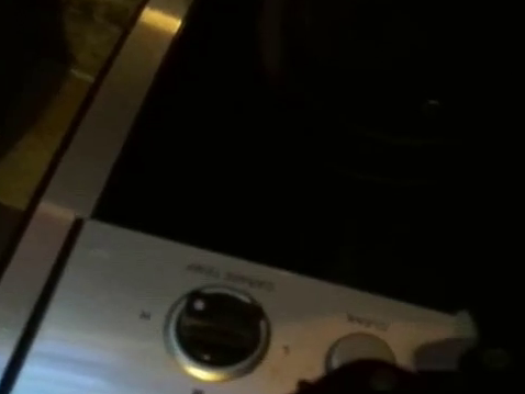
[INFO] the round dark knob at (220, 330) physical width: 0.019 meters
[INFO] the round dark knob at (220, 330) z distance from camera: 0.155 meters
